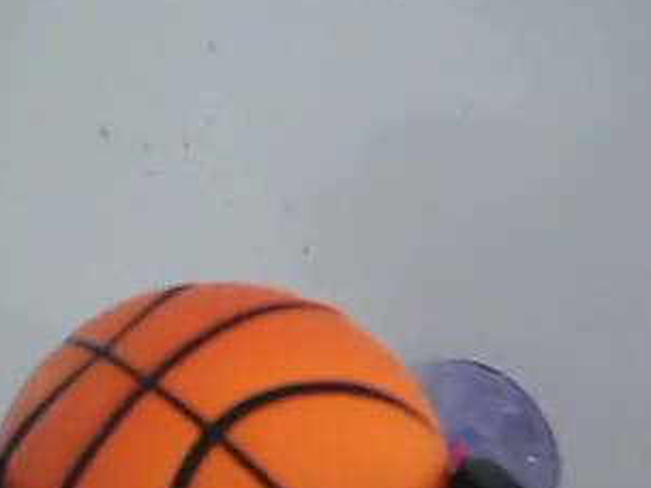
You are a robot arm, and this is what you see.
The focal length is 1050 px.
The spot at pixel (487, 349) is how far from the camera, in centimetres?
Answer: 25.8
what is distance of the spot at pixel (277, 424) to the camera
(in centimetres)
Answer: 10.4
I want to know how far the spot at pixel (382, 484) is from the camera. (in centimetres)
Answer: 10.7
